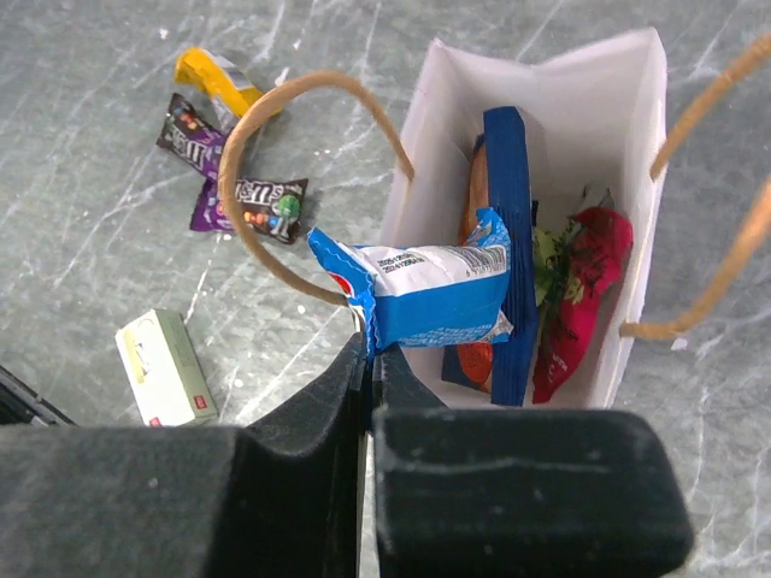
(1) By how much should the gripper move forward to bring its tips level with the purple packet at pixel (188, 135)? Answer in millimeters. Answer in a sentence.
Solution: Depth-wise, along the approach, the purple packet at pixel (188, 135) lies in front of the fingers by 317 millimeters.
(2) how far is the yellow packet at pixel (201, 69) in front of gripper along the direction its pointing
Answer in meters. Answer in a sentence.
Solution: Looking down the gripper's axis, the fingertips are behind the yellow packet at pixel (201, 69) by 0.361 meters.
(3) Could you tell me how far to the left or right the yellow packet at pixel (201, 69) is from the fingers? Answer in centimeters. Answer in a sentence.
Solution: The sideways correction needed to align the end effector with the yellow packet at pixel (201, 69) is 18.2 centimeters to the left.
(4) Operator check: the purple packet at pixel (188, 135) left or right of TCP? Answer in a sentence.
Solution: The lateral correction needed for the purple packet at pixel (188, 135) is to the left.
